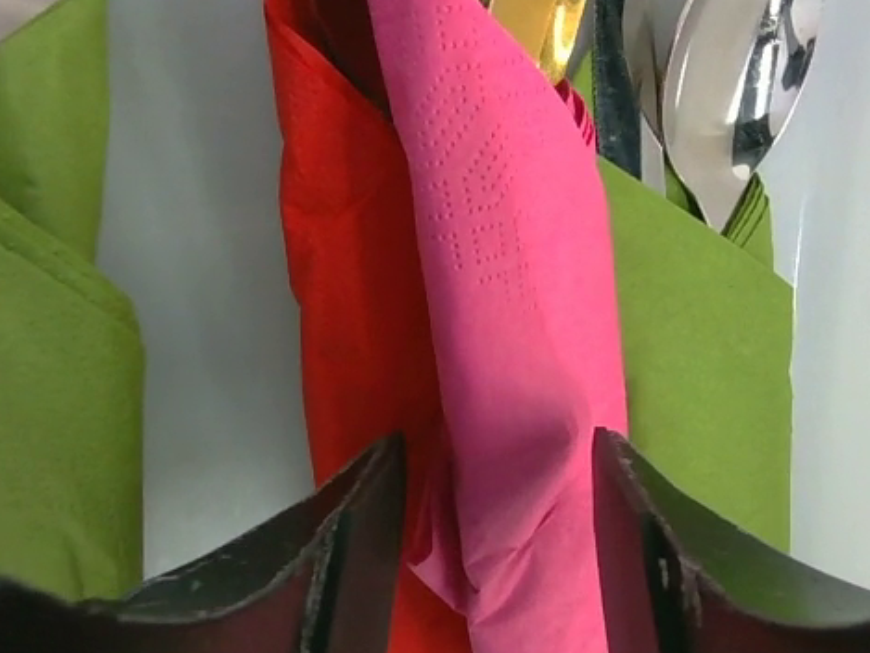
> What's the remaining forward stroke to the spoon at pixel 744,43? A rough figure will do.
Approximately 7 cm
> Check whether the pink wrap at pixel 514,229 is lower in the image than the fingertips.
Nope
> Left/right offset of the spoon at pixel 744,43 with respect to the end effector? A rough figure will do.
Right: 5 cm
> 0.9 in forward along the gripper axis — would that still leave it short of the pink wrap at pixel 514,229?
Nope
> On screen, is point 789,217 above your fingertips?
Yep
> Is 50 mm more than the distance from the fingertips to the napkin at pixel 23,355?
Nope
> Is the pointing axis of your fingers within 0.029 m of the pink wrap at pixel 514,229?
Nope
